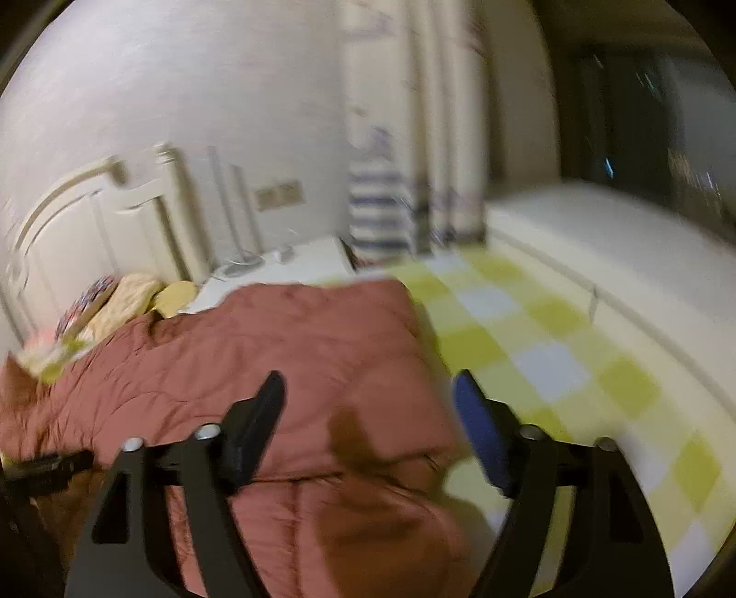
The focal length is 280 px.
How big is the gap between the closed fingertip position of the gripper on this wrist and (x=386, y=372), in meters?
0.05

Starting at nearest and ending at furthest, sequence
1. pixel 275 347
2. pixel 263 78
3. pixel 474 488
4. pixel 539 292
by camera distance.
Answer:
pixel 474 488 < pixel 275 347 < pixel 539 292 < pixel 263 78

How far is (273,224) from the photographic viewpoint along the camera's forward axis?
1035 mm

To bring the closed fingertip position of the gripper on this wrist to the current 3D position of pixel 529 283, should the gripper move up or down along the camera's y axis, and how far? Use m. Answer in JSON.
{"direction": "up", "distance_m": 0.063}

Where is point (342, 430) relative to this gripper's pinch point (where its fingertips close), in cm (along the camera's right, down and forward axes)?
(-1.6, 3.6, 2.6)

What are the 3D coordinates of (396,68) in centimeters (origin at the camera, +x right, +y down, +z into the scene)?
(5.9, -49.4, 44.3)

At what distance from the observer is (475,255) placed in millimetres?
390

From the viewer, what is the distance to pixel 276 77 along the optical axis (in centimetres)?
76.1

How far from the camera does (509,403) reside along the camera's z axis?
17.7 centimetres

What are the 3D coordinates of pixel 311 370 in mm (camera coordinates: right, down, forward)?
(-43, 49, 206)

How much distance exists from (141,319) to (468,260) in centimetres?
52.1

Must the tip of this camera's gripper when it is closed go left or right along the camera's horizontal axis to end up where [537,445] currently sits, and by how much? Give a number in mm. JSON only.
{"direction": "right", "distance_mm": 47}

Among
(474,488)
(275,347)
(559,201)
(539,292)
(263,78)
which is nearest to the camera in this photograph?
(474,488)

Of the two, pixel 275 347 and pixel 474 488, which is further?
pixel 275 347

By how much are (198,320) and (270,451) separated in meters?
0.25

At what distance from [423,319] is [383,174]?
57.6 centimetres

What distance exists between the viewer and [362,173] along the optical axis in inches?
29.51

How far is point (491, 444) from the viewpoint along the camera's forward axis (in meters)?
0.07

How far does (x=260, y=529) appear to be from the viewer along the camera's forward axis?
108mm

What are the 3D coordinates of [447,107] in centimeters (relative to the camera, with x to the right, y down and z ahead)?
(11.9, -29.7, 34.2)

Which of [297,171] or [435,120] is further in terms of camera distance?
[297,171]

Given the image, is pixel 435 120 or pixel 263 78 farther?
pixel 263 78

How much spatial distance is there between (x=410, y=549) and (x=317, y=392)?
12.0 centimetres

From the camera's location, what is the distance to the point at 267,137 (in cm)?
87.4

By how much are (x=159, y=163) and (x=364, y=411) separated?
1.14 meters

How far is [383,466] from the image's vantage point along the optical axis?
0.14 meters

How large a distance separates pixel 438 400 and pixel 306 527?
0.346 ft
